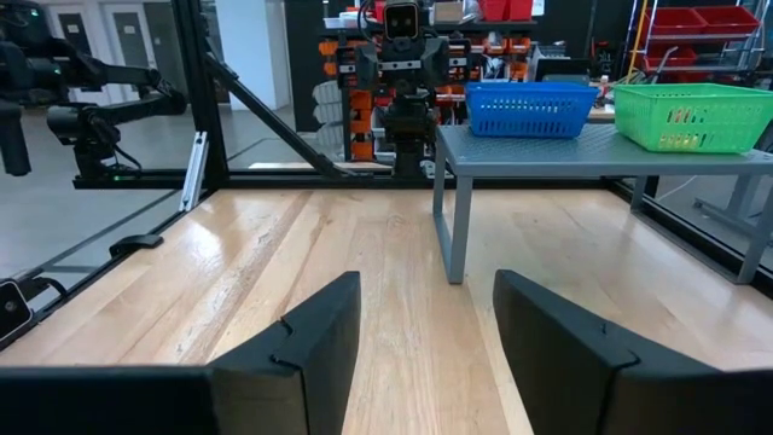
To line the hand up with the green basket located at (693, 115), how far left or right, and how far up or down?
28.4 centimetres right / 1.8 centimetres up.

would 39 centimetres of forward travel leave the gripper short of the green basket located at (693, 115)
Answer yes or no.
No.

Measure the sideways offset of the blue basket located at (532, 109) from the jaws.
15.6 centimetres right.

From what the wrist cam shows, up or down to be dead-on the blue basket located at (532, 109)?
Up.

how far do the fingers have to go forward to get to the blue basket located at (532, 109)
37.4 centimetres.

